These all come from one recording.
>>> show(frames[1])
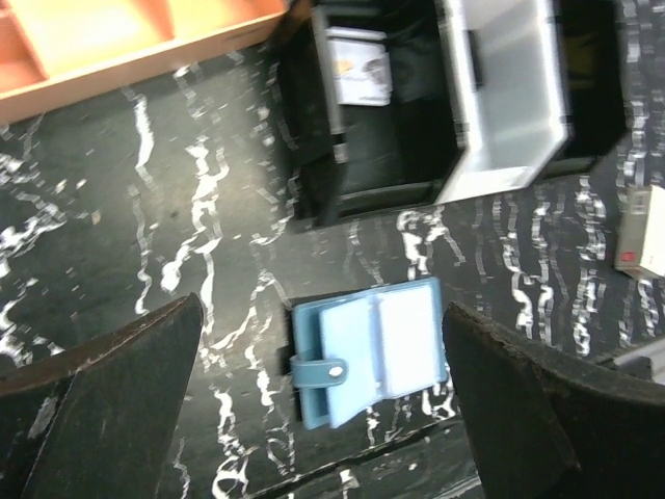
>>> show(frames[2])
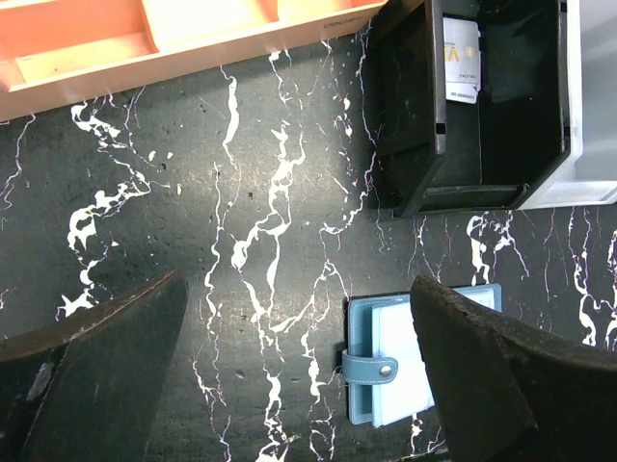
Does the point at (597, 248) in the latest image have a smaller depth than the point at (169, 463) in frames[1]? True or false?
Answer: false
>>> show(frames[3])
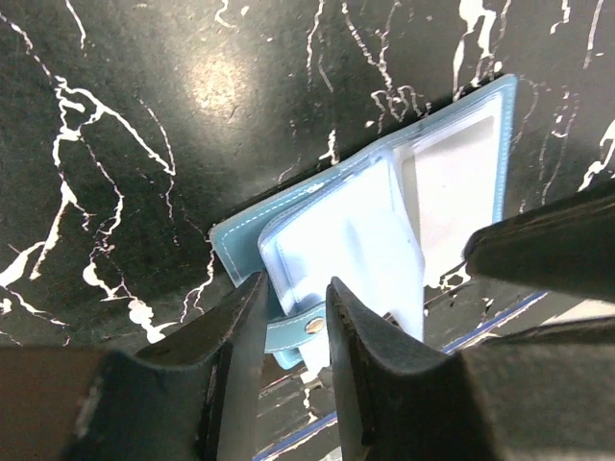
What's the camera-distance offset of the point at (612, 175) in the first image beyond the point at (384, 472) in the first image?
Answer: 15 centimetres
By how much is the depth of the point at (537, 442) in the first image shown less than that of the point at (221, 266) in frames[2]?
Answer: 20 centimetres
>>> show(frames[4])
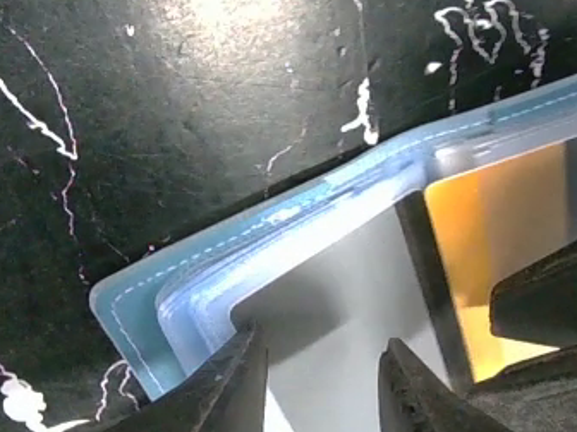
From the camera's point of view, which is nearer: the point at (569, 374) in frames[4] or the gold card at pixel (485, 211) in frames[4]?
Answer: the point at (569, 374) in frames[4]
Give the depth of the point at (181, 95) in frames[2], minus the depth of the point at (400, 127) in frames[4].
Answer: 11 centimetres
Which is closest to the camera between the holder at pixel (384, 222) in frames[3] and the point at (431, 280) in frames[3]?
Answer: the holder at pixel (384, 222) in frames[3]
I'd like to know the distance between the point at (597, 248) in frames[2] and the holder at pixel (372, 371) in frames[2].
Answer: 30 centimetres
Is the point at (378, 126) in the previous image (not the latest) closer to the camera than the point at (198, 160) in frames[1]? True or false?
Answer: true
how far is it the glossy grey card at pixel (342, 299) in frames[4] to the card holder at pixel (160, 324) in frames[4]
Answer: 4 centimetres
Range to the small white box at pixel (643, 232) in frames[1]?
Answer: 52 centimetres
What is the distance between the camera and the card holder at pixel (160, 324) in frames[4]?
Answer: 15 centimetres
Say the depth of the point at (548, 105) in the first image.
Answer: 37 centimetres
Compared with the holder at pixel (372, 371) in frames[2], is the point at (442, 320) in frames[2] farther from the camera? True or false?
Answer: false
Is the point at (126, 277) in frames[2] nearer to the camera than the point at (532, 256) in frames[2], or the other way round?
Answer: the point at (126, 277) in frames[2]
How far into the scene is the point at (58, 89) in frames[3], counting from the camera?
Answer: 10 centimetres
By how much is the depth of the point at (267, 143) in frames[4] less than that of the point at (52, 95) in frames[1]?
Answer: 10 centimetres
